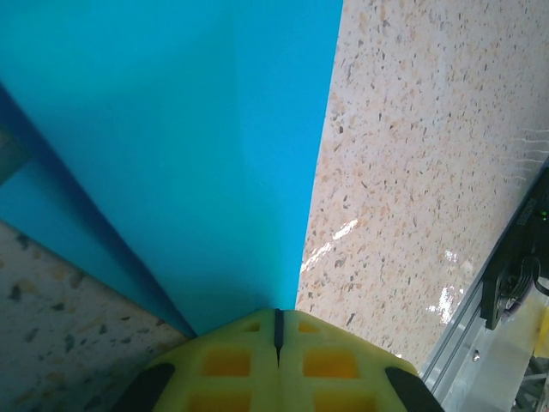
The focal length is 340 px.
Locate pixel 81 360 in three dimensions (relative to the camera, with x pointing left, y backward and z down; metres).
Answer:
(0.035, -0.060, 0.028)

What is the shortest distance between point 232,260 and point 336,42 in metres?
0.064

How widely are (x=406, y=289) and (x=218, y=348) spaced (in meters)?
0.118

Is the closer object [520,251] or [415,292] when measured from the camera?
[415,292]

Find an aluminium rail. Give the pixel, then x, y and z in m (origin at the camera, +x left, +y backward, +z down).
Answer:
(450, 343), at (-0.127, -0.238, 0.100)

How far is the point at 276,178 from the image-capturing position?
0.083 metres

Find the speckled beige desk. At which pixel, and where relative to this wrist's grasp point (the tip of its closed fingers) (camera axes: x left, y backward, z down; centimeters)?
[429,172], offset (-6.9, -5.8, -4.9)

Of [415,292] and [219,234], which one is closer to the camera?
[219,234]

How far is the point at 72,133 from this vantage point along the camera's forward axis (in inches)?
2.01

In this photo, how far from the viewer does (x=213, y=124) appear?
6.6 centimetres

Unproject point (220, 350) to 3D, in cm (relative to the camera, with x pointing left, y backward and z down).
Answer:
(1.1, -6.9, 3.0)

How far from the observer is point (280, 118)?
79 mm

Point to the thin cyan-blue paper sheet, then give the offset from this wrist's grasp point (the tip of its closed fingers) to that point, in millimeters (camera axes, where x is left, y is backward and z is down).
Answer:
(197, 154), offset (16, 28, -44)

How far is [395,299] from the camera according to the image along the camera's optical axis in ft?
0.506

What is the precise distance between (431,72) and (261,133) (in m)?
0.095

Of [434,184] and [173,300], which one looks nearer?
[173,300]

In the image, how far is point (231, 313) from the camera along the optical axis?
0.081 m

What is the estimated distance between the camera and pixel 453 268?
20.5 centimetres

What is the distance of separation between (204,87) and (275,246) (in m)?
0.043

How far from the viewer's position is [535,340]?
2.197ft
